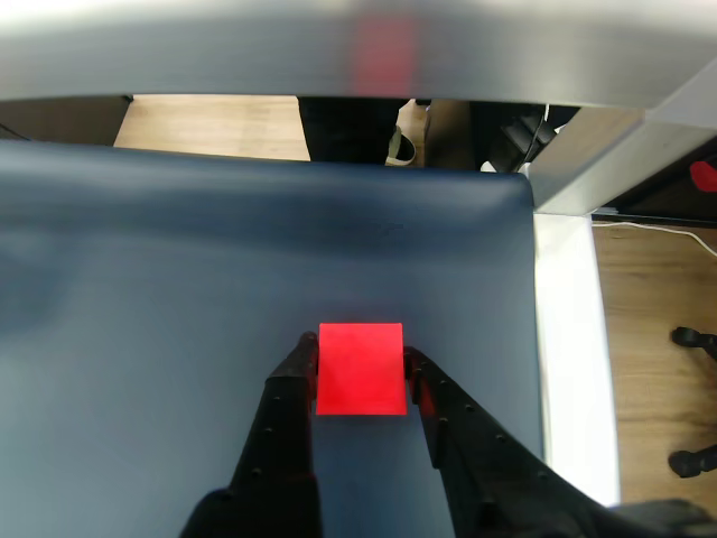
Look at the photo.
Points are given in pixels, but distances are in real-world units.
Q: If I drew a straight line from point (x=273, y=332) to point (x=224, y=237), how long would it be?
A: About 61 millimetres, straight-line.
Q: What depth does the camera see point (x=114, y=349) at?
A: Somewhere near 147 millimetres.
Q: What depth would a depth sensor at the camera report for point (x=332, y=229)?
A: I'd estimate 158 millimetres.
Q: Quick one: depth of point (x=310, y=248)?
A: It's about 156 millimetres away.
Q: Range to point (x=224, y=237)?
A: I'd estimate 157 millimetres.
